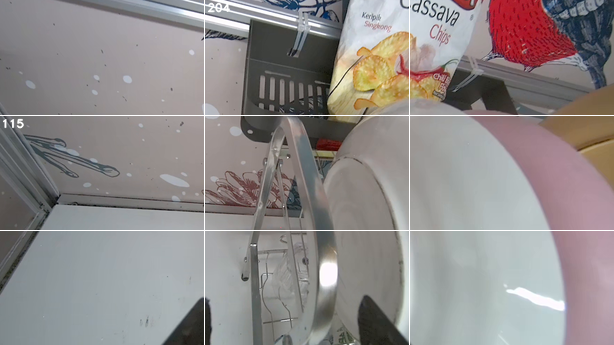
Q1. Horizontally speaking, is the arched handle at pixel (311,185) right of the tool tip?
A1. Yes

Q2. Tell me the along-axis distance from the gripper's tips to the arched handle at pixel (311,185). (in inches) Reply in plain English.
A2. About 2.6 in, forward only.

